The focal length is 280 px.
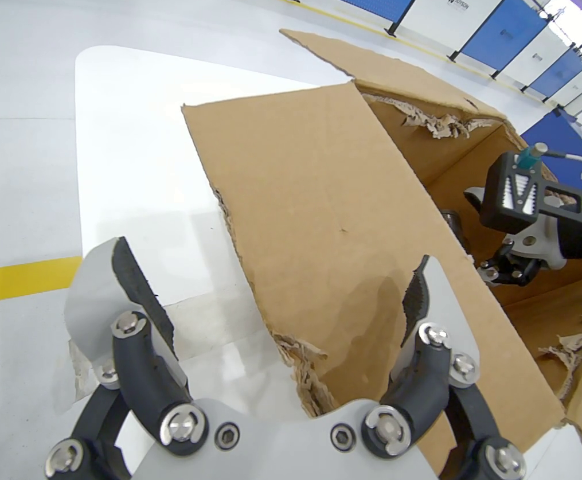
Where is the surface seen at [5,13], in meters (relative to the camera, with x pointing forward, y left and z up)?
(1.123, 1.358, 1.085)

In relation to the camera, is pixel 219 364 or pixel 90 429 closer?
pixel 90 429

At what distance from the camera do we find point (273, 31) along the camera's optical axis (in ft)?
6.872

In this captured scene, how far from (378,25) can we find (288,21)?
153.7cm

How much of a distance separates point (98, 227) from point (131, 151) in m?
0.096

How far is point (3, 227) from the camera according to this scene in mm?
758

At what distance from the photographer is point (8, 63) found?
1014 millimetres

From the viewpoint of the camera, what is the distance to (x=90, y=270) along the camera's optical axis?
88mm

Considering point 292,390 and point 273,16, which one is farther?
point 273,16

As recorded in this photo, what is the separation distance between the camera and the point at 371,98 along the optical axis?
0.709ft

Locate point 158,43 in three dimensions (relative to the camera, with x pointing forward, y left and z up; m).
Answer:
(1.455, 0.727, 1.082)

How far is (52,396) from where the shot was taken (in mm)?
631

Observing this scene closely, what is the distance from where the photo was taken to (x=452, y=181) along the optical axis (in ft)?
1.377

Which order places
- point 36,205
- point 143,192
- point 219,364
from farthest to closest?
point 36,205 → point 143,192 → point 219,364

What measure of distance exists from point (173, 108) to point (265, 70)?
1696 millimetres

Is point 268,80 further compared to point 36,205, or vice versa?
point 36,205

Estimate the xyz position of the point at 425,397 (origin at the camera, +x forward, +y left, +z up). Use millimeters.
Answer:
(67, -34, -39)

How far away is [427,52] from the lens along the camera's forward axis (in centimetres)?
362.0

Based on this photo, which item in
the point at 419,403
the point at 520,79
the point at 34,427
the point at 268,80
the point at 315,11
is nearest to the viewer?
the point at 419,403

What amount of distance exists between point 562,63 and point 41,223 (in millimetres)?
7141

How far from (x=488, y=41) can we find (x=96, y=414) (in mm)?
5558

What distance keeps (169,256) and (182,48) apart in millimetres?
1756

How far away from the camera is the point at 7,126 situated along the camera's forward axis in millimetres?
897
